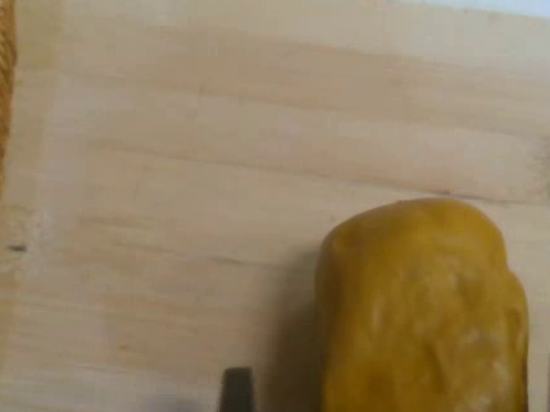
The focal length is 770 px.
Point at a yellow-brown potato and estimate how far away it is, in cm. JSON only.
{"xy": [422, 302], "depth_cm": 17.7}
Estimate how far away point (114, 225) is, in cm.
24.2
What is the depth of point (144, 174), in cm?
24.7
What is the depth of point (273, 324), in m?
0.234
